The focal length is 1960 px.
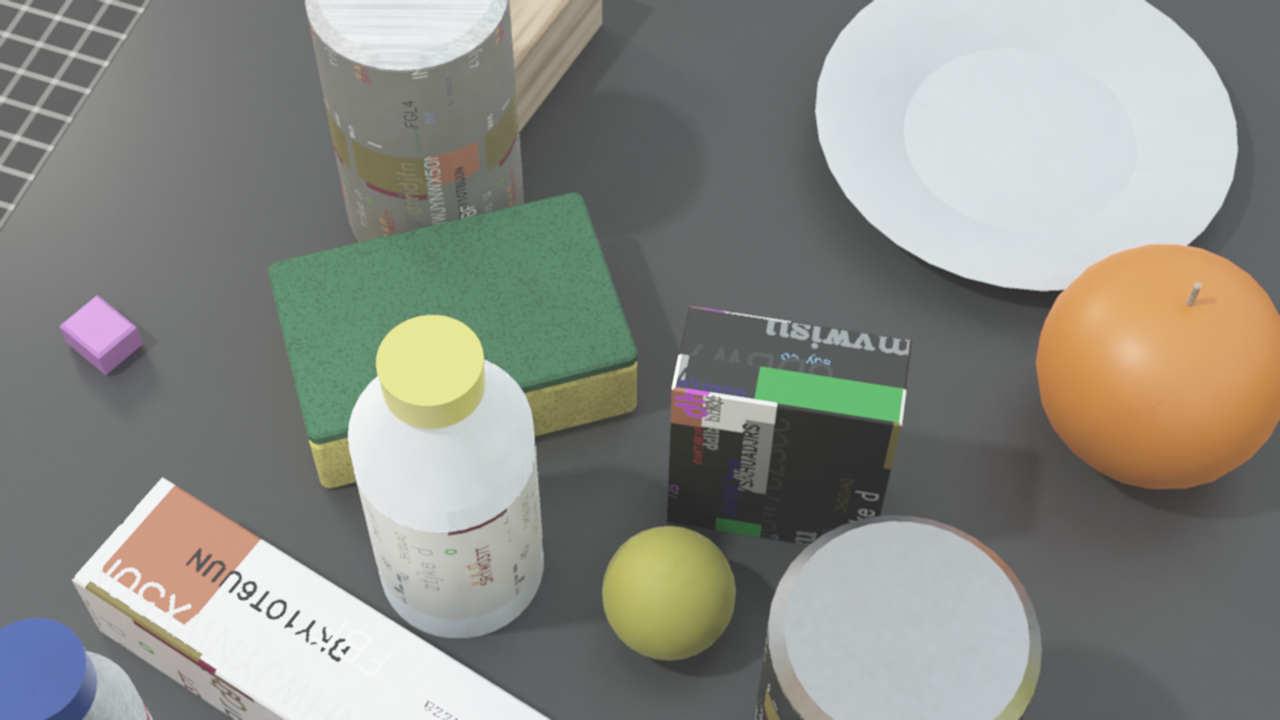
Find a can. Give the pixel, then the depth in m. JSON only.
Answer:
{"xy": [419, 109], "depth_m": 0.639}

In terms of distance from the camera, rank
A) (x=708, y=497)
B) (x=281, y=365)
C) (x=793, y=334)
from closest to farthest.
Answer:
(x=793, y=334)
(x=708, y=497)
(x=281, y=365)

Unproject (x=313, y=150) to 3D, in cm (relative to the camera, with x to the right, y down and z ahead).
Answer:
(-12.5, -8.0, 75.3)

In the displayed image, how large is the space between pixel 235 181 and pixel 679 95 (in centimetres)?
17.4

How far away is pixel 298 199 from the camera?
74.1 cm

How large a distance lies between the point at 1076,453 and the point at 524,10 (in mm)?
265

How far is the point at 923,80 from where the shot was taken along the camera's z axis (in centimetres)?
76.9

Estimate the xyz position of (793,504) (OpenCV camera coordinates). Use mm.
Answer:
(50, 47, 642)

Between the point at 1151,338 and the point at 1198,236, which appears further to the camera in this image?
the point at 1198,236

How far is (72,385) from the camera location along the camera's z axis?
69.7cm

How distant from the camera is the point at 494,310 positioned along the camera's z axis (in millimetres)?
670

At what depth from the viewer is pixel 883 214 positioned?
2.363 ft

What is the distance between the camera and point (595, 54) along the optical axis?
780 mm

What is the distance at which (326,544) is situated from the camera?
2.178 ft

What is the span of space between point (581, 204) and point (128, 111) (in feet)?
0.64

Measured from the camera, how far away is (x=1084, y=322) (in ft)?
2.09

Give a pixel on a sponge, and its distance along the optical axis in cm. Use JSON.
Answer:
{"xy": [479, 281], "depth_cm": 67.7}

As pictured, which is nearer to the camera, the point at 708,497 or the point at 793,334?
the point at 793,334

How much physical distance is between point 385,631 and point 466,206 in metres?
0.16
